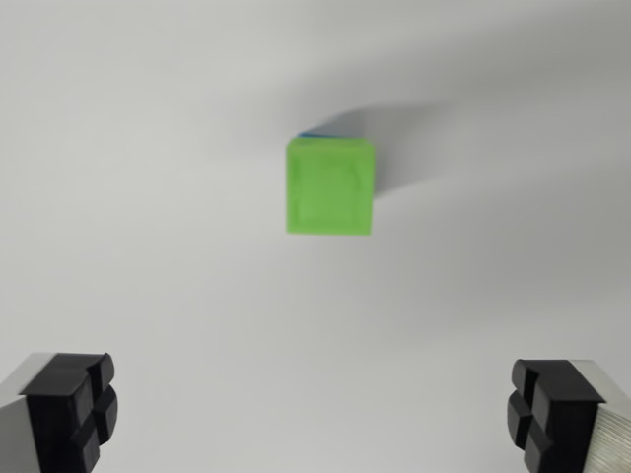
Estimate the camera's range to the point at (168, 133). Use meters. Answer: 0.398 meters.
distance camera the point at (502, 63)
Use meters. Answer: I'd say 0.381 meters.
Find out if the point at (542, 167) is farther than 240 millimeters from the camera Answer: yes
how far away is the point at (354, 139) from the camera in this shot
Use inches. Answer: The depth is 15.3 inches.
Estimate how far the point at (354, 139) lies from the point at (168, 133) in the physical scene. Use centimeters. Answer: That's roughly 14.8 centimeters.
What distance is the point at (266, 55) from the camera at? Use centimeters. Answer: About 38.1 centimeters.
